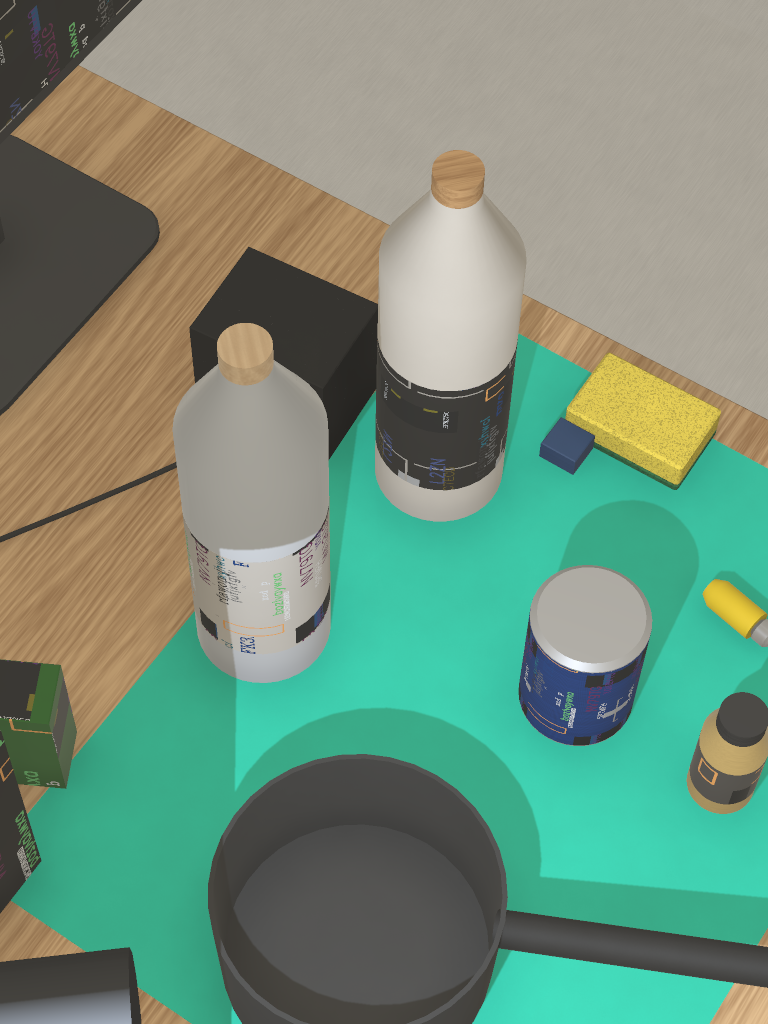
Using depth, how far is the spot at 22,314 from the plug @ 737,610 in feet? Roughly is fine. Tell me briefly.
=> They're about 2 feet apart.
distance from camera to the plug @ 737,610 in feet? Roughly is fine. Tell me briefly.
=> Estimated at 5 feet.
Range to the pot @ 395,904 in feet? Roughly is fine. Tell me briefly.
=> 4 feet, roughly.
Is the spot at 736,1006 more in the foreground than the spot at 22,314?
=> yep
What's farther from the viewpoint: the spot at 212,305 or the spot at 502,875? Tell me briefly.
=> The spot at 212,305 lies farther out.
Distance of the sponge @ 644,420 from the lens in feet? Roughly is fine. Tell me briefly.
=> 5 feet from the camera.
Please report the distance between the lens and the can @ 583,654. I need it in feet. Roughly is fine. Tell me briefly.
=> The camera is 4 feet from the can @ 583,654.
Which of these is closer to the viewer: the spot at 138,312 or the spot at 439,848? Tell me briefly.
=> That would be the spot at 439,848.
